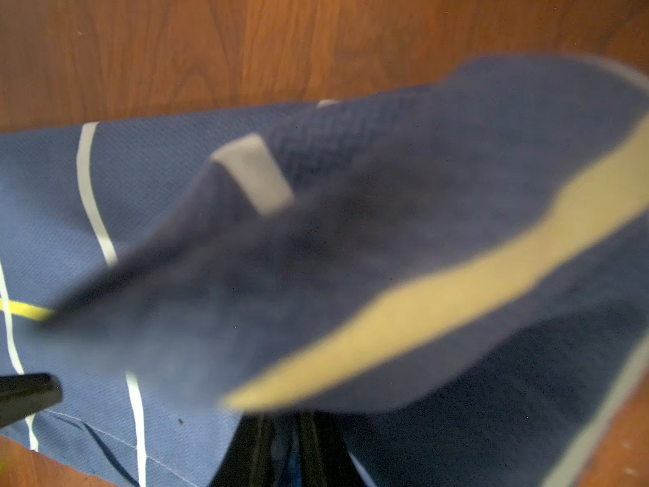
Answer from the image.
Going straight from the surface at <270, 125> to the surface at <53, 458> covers 10.9 inches.
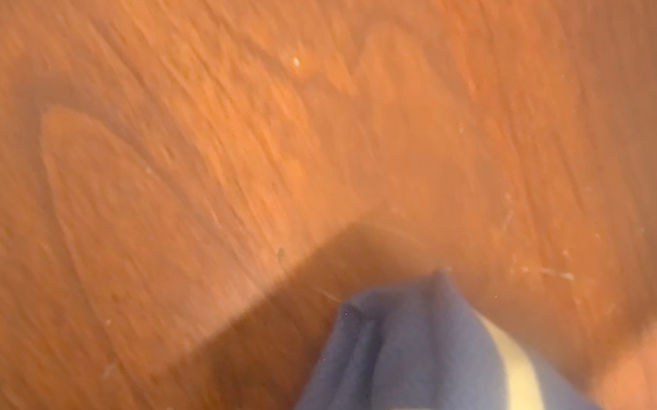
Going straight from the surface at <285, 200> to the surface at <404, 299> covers 1.3 inches.
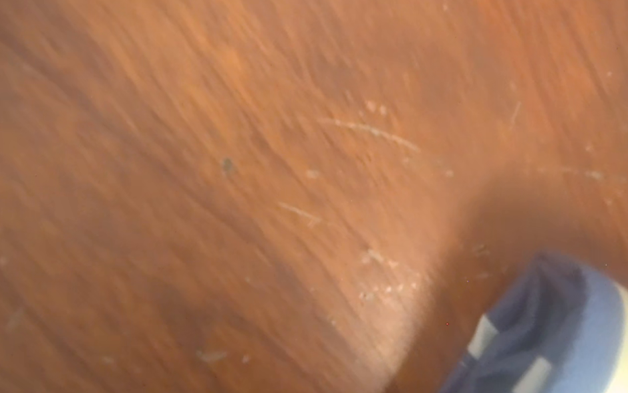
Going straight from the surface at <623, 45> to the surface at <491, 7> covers 1.4 inches.
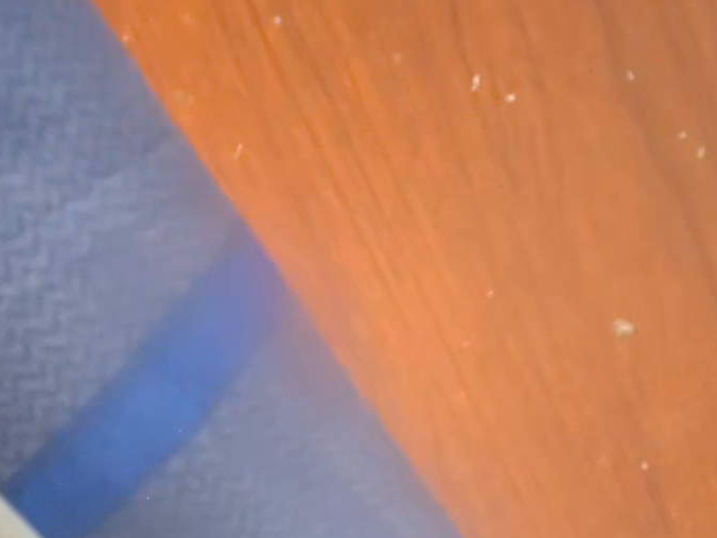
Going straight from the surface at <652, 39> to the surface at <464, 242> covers 2.7 inches.
